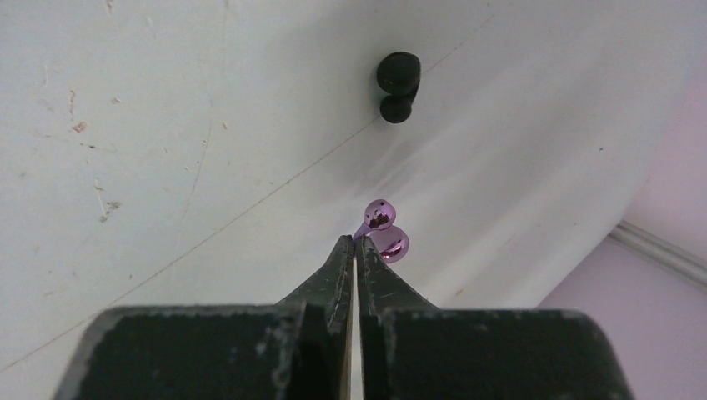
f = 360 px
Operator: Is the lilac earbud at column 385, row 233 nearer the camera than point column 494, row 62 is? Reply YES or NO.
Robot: YES.
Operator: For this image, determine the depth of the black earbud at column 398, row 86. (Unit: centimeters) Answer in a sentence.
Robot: Looking through the camera, the black earbud at column 398, row 86 is about 13.3 cm away.
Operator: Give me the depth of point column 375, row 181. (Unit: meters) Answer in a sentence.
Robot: From the viewpoint of this photo, point column 375, row 181 is 0.171 m away.
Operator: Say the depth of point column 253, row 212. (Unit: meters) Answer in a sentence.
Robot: In camera coordinates, point column 253, row 212 has a depth of 0.138 m.
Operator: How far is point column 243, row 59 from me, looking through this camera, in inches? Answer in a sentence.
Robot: Point column 243, row 59 appears at a camera distance of 4.2 in.
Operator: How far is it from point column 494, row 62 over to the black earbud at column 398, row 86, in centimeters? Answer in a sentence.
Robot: The 3D distance between point column 494, row 62 and the black earbud at column 398, row 86 comes to 7.7 cm.
